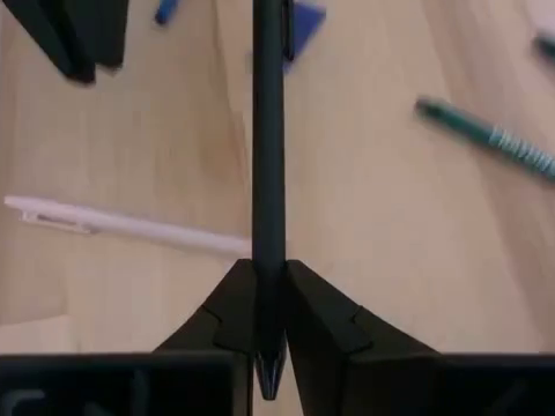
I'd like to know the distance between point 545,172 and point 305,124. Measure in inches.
Approx. 4.4 inches.
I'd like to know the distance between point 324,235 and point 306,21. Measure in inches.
Approx. 4.9 inches.
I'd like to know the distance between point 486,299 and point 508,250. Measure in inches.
Approx. 1.0 inches.
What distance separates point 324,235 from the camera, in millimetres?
Approx. 179 millimetres.
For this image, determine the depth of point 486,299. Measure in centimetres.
Approx. 16.9 centimetres.
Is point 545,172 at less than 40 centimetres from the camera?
Yes.
